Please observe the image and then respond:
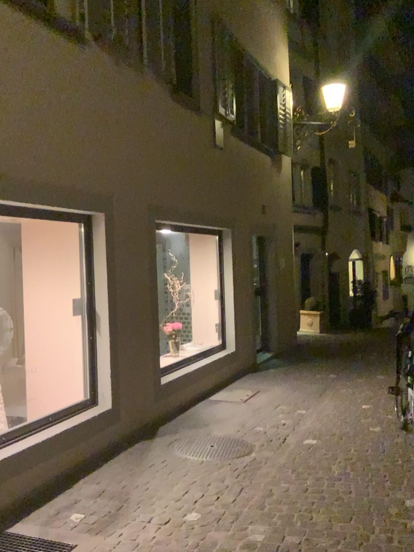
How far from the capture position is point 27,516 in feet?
12.4

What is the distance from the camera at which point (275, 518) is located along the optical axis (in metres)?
3.60

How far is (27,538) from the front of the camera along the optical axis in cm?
346

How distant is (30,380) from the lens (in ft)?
15.0

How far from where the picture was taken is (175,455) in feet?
16.0

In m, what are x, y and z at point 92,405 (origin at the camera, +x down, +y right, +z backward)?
(1.08, -0.96, -4.96)

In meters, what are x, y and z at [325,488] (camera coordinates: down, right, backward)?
(1.43, 0.80, -4.02)

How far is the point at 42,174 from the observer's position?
4288mm

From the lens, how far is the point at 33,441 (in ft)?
13.7

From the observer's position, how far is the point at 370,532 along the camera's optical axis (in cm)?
334

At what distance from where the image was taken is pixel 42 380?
4.64m

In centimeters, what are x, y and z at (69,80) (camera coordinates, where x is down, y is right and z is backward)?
(-155, -109, -465)
